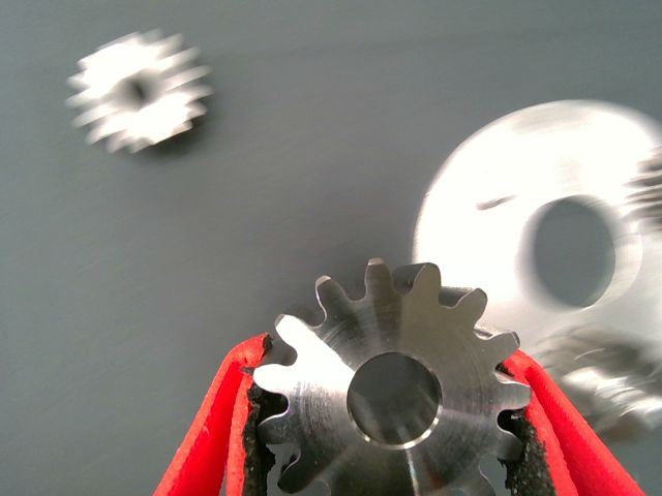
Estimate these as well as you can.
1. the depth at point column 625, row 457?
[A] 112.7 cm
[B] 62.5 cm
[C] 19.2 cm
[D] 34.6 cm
C
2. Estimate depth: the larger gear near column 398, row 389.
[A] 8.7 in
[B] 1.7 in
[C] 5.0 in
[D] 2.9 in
D
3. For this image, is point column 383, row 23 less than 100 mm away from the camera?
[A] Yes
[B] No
B
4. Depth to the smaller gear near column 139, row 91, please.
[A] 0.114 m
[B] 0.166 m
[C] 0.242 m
B
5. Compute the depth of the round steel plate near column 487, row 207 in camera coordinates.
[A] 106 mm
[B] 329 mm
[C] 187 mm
C
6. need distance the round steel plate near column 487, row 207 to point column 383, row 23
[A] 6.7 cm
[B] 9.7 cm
B
